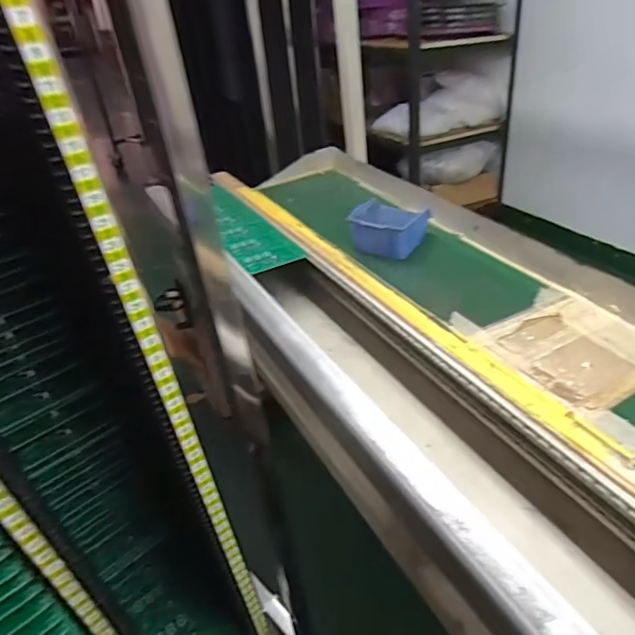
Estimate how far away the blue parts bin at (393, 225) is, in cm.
95.3
